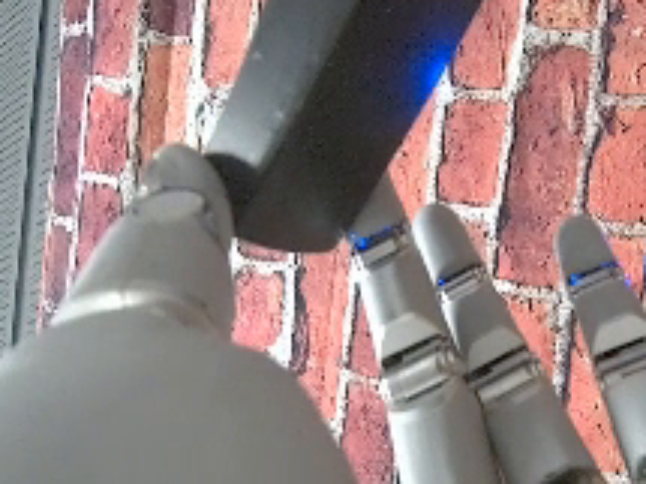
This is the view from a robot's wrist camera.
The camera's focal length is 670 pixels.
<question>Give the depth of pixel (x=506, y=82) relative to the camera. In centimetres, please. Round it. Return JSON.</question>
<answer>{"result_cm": 58}</answer>
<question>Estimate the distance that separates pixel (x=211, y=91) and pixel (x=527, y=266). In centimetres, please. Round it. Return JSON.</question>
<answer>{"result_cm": 37}</answer>
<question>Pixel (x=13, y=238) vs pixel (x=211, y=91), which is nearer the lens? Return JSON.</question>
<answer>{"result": "pixel (x=211, y=91)"}</answer>
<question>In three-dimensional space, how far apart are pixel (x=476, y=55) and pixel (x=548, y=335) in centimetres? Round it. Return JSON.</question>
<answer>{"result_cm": 23}</answer>
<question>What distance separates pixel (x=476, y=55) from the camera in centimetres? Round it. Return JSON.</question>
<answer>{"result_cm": 59}</answer>
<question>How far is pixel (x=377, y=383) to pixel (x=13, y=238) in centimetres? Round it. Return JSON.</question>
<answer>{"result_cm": 115}</answer>
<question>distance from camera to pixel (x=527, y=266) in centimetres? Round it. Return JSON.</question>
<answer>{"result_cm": 55}</answer>
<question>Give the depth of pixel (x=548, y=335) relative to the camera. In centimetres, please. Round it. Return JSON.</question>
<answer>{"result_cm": 54}</answer>
